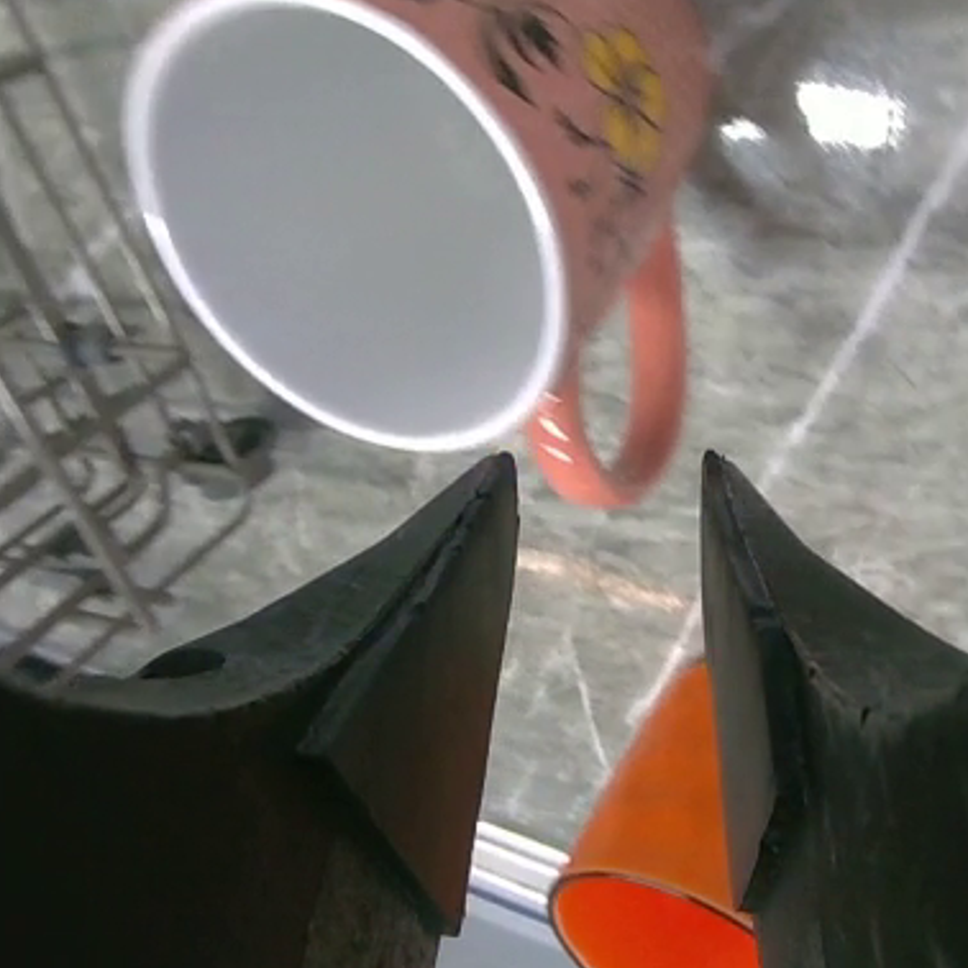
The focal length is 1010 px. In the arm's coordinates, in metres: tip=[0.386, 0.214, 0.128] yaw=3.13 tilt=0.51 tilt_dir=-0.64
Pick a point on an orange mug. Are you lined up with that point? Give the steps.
Orange mug: at (411, 154)
Spot straight below the gripper: (819, 192)
Gap right in the image ≈ -0.062 m
Gap up in the image ≈ 0.024 m
Image right, in the arm's axes = (cos(yaw), sin(yaw)) = (cos(3.13), sin(3.13)) = (-1.000, 0.012)
Image up, in the arm's axes = (-sin(yaw), cos(yaw)) = (-0.012, -1.000)
Move = gap right × image right + gap up × image up = -0.062 × (-1.000, 0.012) + 0.024 × (-0.012, -1.000) = (0.062, -0.025) m
Goal = tip + move = (0.386, 0.214) + (0.062, -0.025) = (0.448, 0.189) m
Length of the move = √(0.062² + (-0.025)²) = 0.067 m
Lined up (within 0.02 m)? 0.067 ≥ 0.02, so no
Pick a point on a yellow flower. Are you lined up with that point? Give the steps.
Yellow flower: at (623, 72)
Spot straight below the gripper: (819, 192)
Gap right in the image ≈ -0.018 m
Gap up in the image ≈ 0.046 m
Image right, in the arm's axes = (cos(yaw), sin(yaw)) = (cos(3.13), sin(3.13)) = (-1.000, 0.012)
Image up, in the arm's axes = (-sin(yaw), cos(yaw)) = (-0.012, -1.000)
Move = gap right × image right + gap up × image up = -0.018 × (-1.000, 0.012) + 0.046 × (-0.012, -1.000) = (0.017, -0.046) m
Goal = tip + move = (0.386, 0.214) + (0.017, -0.046) = (0.403, 0.168) m
Length of the move = √(0.017² + (-0.046)²) = 0.049 m
Lined up (within 0.02 m)? 0.049 ≥ 0.02, so no
